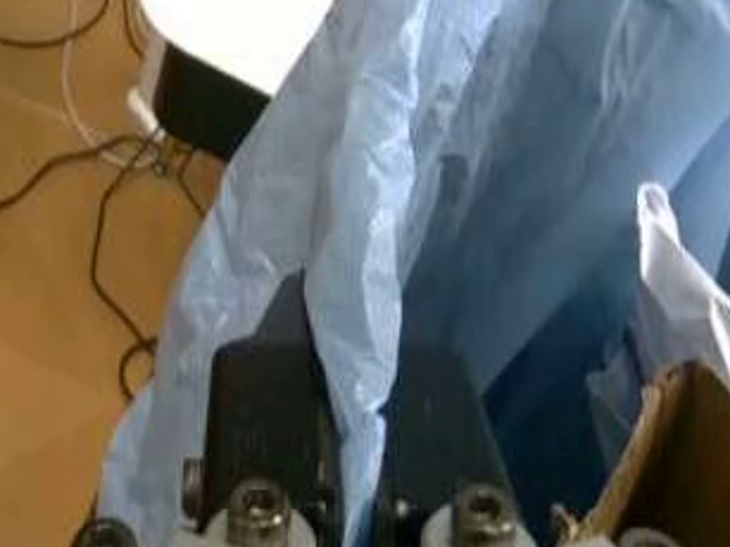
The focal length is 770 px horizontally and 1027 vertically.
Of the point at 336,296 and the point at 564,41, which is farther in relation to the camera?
the point at 564,41

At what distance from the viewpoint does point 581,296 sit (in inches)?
7.11

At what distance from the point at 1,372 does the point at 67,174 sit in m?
0.314

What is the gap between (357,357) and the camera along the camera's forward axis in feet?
0.344

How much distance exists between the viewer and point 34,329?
1.061 metres

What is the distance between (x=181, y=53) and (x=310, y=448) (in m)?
0.247

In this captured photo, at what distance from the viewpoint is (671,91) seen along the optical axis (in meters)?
0.159

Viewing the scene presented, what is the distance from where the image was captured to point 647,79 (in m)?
0.158

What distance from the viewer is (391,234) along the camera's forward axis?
0.108m

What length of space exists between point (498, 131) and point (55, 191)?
116.7 centimetres

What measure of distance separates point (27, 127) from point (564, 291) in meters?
1.231

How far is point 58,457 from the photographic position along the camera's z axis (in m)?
0.985

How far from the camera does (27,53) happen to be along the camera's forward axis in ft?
4.324

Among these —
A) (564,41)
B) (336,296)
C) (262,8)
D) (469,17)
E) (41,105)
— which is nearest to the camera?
(336,296)

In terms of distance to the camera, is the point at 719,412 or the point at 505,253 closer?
the point at 719,412

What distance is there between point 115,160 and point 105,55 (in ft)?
0.674

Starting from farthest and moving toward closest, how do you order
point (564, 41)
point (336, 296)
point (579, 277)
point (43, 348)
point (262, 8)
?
point (43, 348), point (262, 8), point (579, 277), point (564, 41), point (336, 296)

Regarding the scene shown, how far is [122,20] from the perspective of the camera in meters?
1.473

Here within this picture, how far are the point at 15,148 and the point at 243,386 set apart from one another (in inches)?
48.80

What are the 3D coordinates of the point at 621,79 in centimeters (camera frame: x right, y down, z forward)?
(4.9, -2.8, 15.8)

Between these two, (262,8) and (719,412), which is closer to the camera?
(719,412)

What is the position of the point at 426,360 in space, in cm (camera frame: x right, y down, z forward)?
(0.9, 1.0, 12.2)

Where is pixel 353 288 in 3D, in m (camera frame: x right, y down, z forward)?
(-0.002, 0.002, 0.105)
